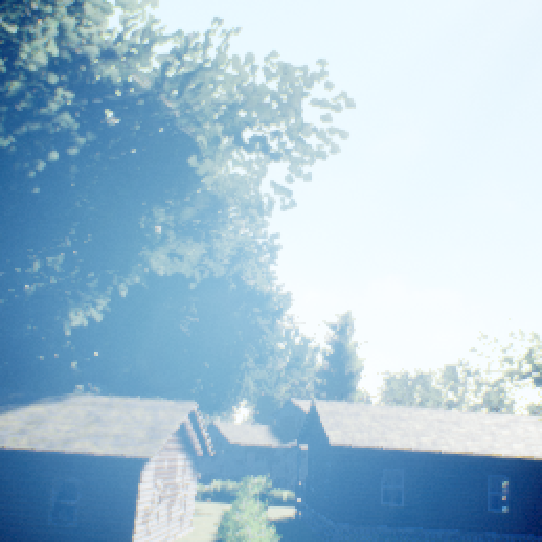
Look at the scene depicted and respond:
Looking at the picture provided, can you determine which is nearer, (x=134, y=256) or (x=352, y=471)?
(x=134, y=256)

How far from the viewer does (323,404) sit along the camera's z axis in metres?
35.8

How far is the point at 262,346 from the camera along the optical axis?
45.1m

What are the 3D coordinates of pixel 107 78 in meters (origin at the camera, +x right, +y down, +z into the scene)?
(-5.07, -6.09, 21.02)

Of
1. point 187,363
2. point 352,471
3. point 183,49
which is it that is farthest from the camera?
point 187,363

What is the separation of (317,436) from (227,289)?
504 inches

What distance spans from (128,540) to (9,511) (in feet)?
14.4

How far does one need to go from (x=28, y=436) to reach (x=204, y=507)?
2398cm

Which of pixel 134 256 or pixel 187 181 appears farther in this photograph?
pixel 134 256

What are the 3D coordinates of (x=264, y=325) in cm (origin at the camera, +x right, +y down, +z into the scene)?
(-31, 359, 4580)

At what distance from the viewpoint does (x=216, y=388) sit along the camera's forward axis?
5365cm

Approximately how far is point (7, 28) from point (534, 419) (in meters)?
33.2

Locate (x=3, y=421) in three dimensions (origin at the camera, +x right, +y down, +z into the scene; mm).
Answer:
(-10086, 5643, 26266)

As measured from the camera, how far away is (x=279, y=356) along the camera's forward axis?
47013 mm

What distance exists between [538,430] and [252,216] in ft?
73.2

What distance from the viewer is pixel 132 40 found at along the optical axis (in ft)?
66.7

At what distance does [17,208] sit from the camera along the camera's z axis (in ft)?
63.6

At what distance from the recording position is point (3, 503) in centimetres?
2448

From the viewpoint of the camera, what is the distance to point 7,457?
2488cm

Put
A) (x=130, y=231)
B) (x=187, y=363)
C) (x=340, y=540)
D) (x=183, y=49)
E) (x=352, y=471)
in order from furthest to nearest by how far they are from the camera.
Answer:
(x=187, y=363)
(x=340, y=540)
(x=352, y=471)
(x=130, y=231)
(x=183, y=49)

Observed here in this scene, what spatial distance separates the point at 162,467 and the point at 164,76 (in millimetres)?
15360

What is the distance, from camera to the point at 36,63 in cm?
1455
